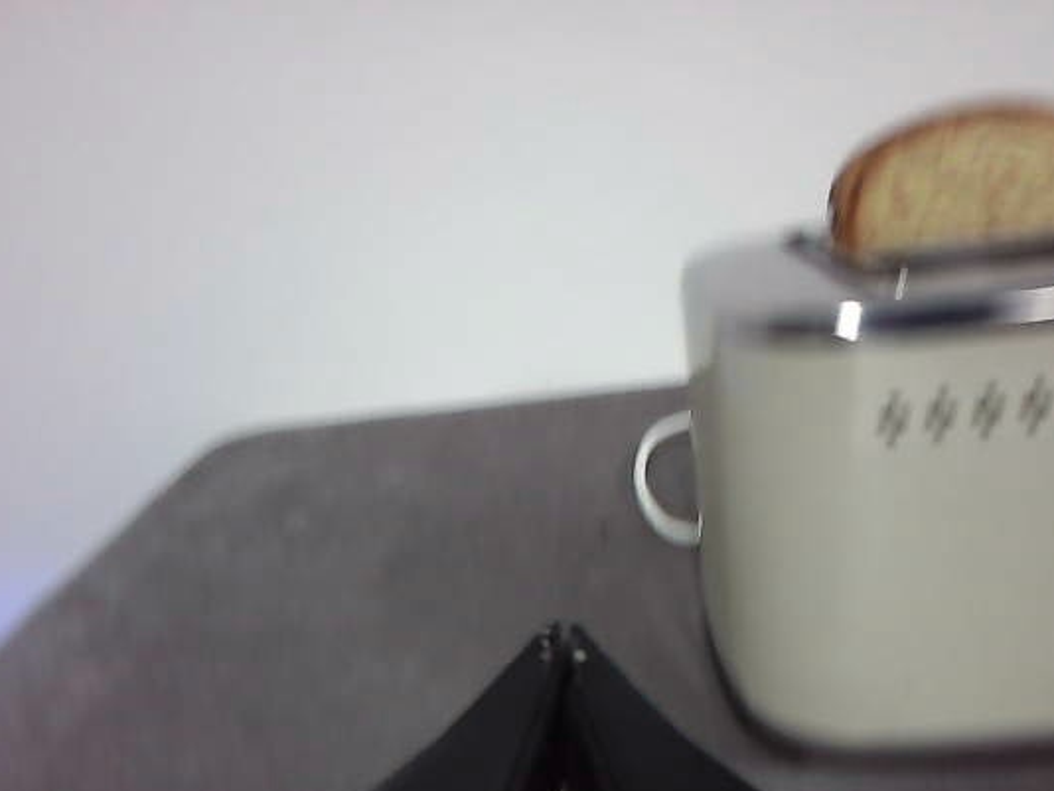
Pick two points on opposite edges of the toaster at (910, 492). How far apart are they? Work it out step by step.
Actual span ~ 17.6 cm
Opposite edges: (902, 255), (920, 748)
Span in the image = sqrt((920 - 902)**2 + (748 - 255)**2) = 493 px
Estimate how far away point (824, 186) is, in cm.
76.1
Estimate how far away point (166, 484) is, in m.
0.73
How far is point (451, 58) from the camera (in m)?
0.70
